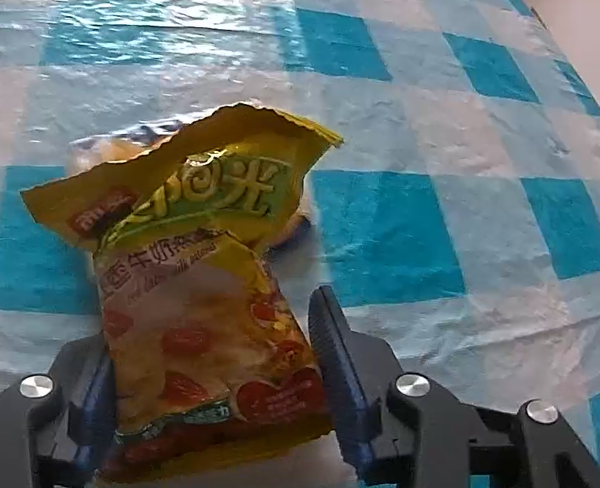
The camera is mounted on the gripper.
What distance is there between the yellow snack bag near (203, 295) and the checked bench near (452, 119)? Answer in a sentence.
That's roughly 0.165 m.
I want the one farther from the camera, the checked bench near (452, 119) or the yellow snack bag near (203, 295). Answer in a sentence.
My answer is the checked bench.
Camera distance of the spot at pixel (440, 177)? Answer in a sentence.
I'd estimate 0.188 m.
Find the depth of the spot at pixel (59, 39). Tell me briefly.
Looks like 0.169 m.
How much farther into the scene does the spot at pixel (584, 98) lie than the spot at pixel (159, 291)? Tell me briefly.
0.175 m more distance.
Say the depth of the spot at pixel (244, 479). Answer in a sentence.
The camera is 0.114 m from the spot at pixel (244, 479).
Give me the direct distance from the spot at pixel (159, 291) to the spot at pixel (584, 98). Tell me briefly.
Approximately 0.320 m.
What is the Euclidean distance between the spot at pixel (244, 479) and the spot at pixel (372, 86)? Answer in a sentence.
My estimate is 0.175 m.
